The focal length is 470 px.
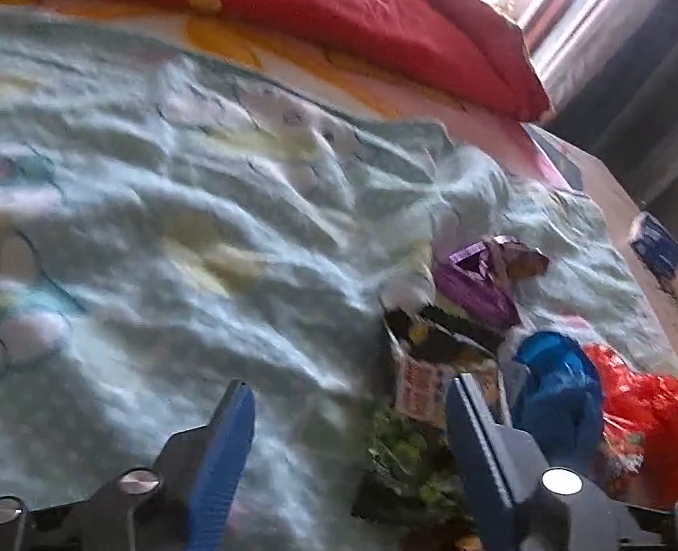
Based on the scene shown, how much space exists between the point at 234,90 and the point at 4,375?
0.20m

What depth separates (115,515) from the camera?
0.214ft

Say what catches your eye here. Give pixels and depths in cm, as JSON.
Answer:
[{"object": "crumpled blue bag", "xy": [557, 399], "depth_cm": 14.3}, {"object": "purple wrapper", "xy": [476, 283], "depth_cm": 20.9}, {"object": "green wrapper", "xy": [407, 452], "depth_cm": 13.8}, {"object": "light-blue cartoon blanket", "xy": [38, 252], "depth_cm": 12.9}, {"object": "red plastic bag", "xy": [661, 429], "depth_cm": 19.0}, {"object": "small blue box", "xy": [653, 245], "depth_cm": 92.1}]

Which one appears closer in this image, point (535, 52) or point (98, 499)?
point (98, 499)

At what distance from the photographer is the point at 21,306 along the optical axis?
0.12 meters

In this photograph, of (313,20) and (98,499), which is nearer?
(98,499)

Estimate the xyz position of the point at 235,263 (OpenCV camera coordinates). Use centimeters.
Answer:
(-3.7, -0.4, 16.8)

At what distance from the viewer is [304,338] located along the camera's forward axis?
0.16m

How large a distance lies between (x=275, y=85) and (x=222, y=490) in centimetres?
23.8

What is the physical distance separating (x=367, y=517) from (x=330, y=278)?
90mm

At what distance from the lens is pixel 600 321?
292 millimetres

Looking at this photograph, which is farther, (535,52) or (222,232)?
(535,52)

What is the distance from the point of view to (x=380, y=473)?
0.421 feet

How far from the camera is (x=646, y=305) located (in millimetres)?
359

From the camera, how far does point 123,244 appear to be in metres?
0.15

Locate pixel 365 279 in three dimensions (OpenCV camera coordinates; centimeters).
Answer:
(1.1, 0.2, 19.2)

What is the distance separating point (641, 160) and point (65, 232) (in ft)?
7.83

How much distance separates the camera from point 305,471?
0.427ft
